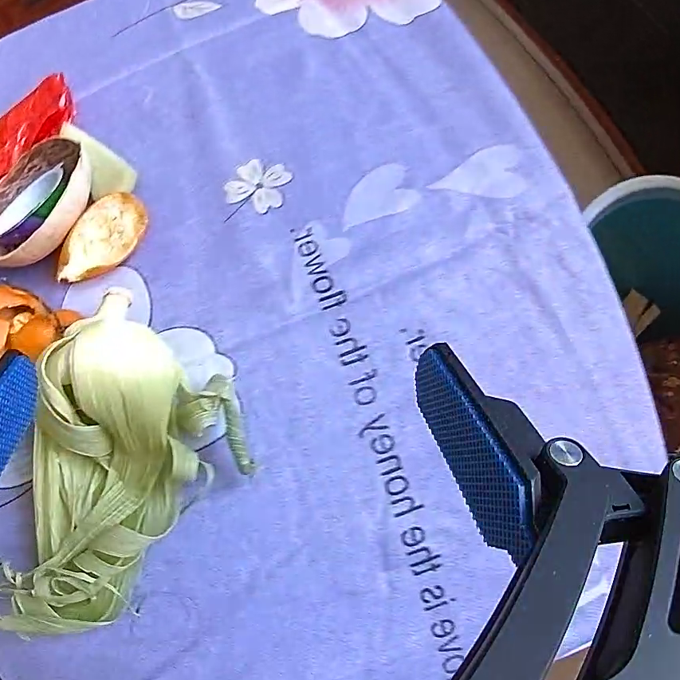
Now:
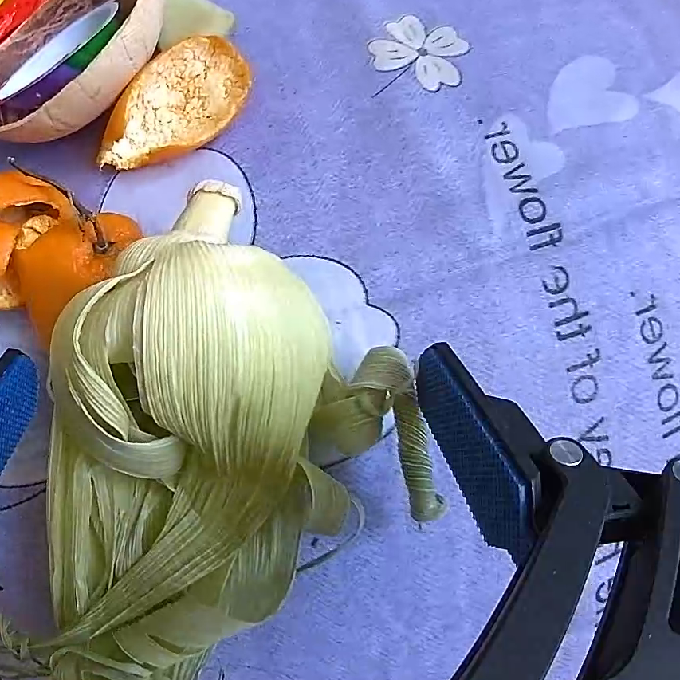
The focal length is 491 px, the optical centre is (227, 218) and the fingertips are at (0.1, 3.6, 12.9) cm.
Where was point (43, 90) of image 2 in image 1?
[20, 232]
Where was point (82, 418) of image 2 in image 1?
[50, 416]
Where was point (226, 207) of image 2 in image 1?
[123, 302]
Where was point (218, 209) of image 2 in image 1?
[117, 303]
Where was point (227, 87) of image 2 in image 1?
[134, 224]
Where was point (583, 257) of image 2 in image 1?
[362, 310]
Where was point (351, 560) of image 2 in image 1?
[217, 509]
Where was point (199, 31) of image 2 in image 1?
[115, 187]
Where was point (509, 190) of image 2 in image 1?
[308, 274]
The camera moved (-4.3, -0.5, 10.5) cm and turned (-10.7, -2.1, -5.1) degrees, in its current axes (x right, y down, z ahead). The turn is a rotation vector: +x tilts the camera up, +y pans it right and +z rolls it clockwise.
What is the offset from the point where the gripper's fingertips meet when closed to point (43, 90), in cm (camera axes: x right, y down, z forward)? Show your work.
Same point in image 1: (20, 232)
Lens distortion: too large to triangulate
Estimated depth ≈ 18.0 cm
Right of the camera ≈ -7.3 cm
Down from the camera ≈ -5.1 cm
Offset = (right, down, depth) − fingertips = (-7.3, -5.1, 18.0) − (0.1, 3.6, 12.9) = (-7.4, -8.7, 5.1) cm
Is that point where the fingertips would close? no
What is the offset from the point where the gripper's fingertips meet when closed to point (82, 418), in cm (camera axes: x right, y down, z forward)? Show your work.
Same point in image 1: (50, 416)
Lens distortion: too large to triangulate
Estimated depth ≈ 11.0 cm
Right of the camera ≈ -3.6 cm
Down from the camera ≈ 4.9 cm
Offset = (right, down, depth) − fingertips = (-3.6, 4.9, 11.0) − (0.1, 3.6, 12.9) = (-3.7, 1.3, -1.9) cm
Is that point where the fingertips would close? maybe
